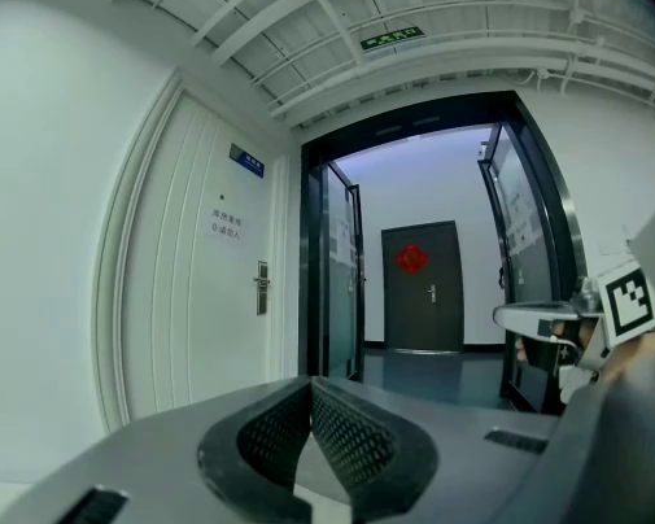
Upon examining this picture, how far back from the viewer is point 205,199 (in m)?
0.75

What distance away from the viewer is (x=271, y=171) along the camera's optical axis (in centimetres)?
117.7

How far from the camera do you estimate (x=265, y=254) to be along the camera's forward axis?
1.07 metres

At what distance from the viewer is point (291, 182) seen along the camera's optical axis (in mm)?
1318

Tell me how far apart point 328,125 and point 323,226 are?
0.91 meters

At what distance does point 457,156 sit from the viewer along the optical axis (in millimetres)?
3129

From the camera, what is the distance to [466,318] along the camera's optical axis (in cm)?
275.2

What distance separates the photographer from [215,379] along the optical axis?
0.68 m

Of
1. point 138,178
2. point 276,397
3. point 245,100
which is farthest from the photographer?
point 245,100

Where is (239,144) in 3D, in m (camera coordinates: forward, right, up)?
(0.943, -0.473, 0.663)

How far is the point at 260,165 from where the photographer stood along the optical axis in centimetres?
108.2

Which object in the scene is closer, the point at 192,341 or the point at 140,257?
the point at 140,257

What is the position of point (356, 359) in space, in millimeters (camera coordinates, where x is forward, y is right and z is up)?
(1666, 275, -894)

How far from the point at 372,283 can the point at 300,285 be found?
237.5 centimetres

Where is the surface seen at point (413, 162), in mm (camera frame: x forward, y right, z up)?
(3448, 1645, 1897)

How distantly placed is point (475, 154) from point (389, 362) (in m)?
3.93

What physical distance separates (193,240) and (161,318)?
332 millimetres

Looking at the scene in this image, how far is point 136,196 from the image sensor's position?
1.572 feet

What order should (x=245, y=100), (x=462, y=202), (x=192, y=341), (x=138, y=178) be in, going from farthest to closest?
1. (x=462, y=202)
2. (x=245, y=100)
3. (x=192, y=341)
4. (x=138, y=178)

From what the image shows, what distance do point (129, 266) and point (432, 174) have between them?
13.606ft

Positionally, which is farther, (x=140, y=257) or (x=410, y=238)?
(x=410, y=238)

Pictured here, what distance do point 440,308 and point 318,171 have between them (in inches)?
110.19

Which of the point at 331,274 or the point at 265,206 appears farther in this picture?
the point at 331,274
